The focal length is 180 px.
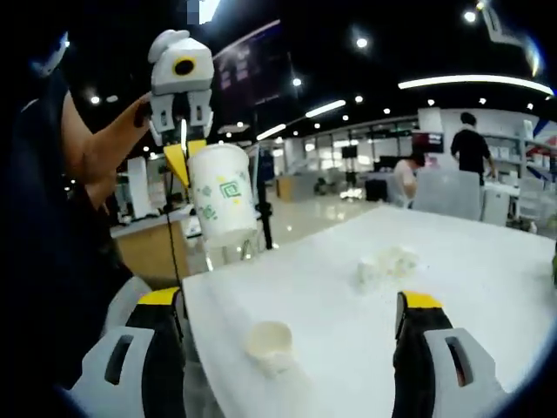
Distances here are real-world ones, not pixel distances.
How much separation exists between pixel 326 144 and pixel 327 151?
0.20 metres

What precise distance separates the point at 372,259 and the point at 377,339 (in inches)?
7.54

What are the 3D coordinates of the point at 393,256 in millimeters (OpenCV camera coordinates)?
(264, 111, 395)

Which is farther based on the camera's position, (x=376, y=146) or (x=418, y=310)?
(x=376, y=146)

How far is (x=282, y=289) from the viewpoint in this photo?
0.45m

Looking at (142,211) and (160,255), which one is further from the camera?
(142,211)

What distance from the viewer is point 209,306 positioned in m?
0.39

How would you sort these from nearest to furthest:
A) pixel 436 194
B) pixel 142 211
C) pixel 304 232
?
1. pixel 436 194
2. pixel 304 232
3. pixel 142 211

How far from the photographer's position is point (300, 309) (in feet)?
1.21

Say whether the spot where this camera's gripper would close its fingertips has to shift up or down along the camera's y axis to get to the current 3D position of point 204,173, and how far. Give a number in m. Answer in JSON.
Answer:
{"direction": "up", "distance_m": 0.089}

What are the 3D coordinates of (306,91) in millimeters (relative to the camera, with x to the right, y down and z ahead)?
(446, -2788, 3597)

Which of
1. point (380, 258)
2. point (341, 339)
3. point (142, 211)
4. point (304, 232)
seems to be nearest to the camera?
point (341, 339)

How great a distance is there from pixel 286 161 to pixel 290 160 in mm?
122

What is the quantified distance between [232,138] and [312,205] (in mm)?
3713

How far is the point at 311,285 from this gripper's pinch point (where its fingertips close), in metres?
0.36

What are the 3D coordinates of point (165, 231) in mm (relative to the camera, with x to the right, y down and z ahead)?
(-1238, 198, 1580)

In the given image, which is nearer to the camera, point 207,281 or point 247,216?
point 247,216

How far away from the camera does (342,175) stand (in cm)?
556.7

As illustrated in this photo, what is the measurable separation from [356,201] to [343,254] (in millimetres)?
4546

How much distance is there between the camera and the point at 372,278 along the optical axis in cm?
37.3

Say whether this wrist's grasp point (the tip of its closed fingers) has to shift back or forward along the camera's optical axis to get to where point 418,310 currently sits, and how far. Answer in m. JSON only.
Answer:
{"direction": "back", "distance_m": 0.059}

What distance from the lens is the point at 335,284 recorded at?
0.44m

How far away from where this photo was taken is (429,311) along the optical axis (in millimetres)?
63

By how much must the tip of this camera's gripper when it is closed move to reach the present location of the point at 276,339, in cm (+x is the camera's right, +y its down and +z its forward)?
(-2.6, 11.5, 7.7)

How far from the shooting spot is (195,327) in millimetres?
315

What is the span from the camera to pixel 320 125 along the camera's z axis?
5498 mm

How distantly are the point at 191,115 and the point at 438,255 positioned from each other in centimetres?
71.9
